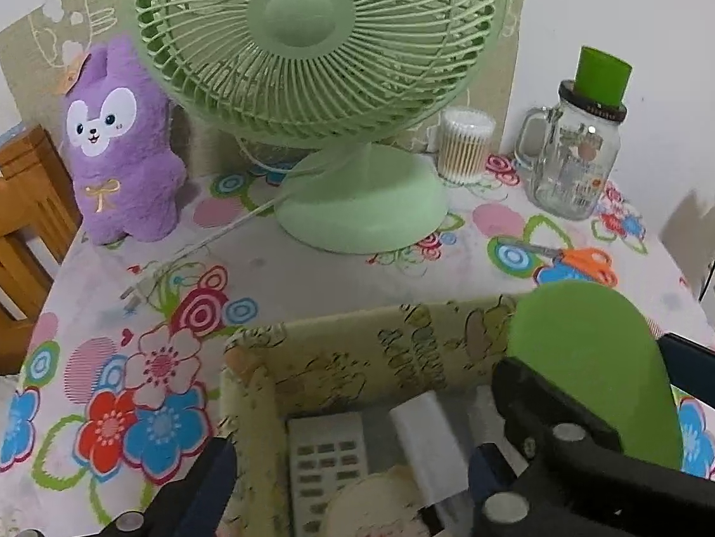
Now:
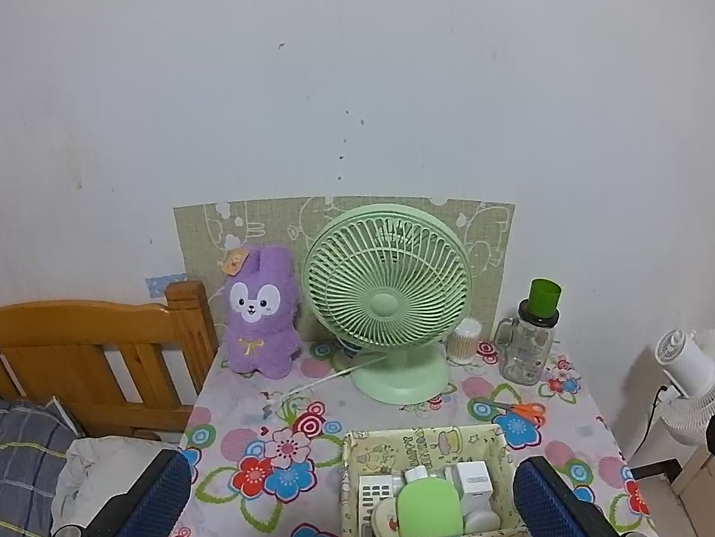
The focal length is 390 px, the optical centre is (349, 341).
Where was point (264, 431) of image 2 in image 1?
[126, 338]
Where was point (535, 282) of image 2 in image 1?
[588, 53]
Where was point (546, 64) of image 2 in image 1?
out of view
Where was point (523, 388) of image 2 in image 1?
[570, 224]
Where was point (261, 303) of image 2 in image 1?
[107, 120]
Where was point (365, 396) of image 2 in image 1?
[300, 244]
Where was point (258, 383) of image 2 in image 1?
[126, 254]
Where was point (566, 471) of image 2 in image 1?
[664, 373]
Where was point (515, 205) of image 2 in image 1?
out of view
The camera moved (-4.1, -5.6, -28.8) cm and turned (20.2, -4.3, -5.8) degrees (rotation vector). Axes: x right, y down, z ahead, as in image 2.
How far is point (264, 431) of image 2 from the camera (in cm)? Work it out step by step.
In image 1: (126, 338)
Lens distortion: too large to triangulate
Estimated depth ≈ 58.4 cm
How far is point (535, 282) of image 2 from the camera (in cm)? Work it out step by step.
In image 1: (588, 53)
Lens distortion: too large to triangulate
Estimated depth ≈ 58.0 cm
